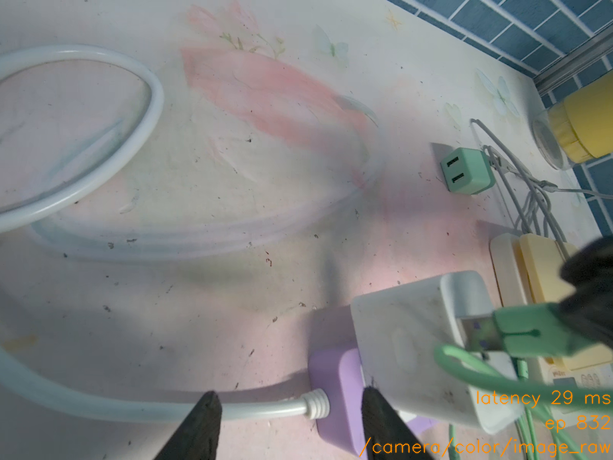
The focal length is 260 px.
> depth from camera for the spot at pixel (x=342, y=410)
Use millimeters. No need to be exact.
About 125 millimeters.
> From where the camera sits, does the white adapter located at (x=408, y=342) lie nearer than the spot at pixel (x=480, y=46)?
yes
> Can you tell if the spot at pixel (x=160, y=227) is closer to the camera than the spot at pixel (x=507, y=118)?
yes
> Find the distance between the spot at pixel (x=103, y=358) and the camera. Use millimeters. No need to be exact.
Looks like 105 millimeters.
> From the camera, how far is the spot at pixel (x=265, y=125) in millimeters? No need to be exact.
I'd estimate 193 millimeters.
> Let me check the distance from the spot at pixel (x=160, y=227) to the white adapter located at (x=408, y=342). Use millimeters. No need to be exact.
It's about 133 millimeters.
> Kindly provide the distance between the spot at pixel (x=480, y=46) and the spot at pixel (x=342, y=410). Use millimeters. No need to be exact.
Around 601 millimeters.
